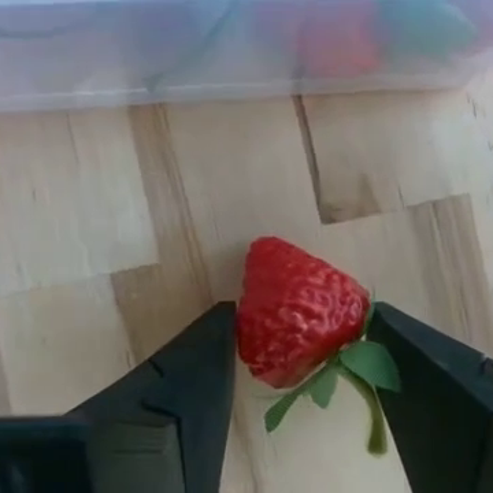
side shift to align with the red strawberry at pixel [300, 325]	left by 0.004m
